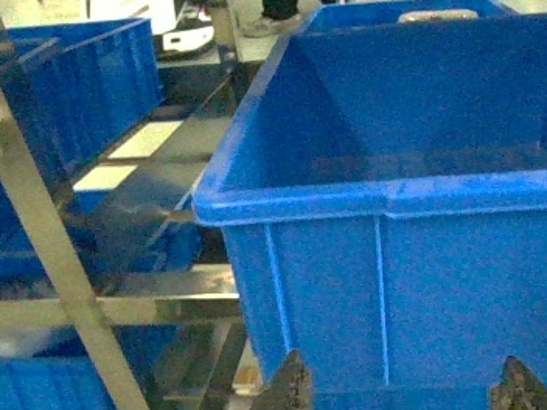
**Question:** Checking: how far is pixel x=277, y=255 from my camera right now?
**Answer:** Approximately 38.9 centimeters.

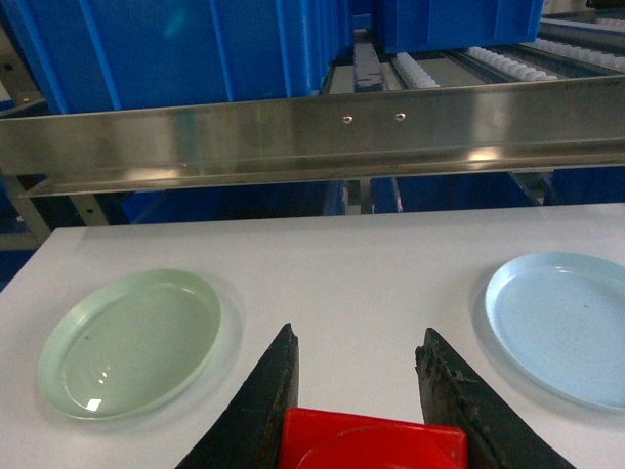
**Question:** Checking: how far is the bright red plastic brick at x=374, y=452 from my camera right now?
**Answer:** Approximately 6.4 centimeters.

